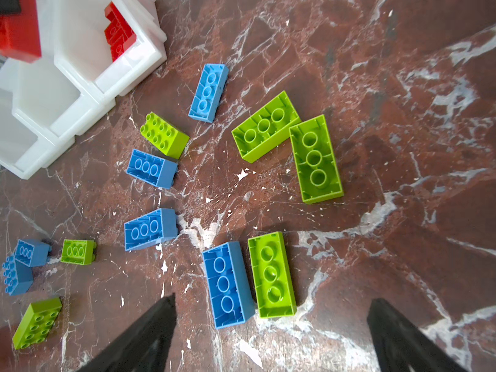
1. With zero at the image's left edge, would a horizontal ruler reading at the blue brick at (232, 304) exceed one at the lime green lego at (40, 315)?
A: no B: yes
B
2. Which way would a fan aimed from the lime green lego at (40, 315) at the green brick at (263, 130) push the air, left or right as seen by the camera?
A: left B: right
B
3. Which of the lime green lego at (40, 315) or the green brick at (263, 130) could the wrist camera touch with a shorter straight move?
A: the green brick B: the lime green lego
A
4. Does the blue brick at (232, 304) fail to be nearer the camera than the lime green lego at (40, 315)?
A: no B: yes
A
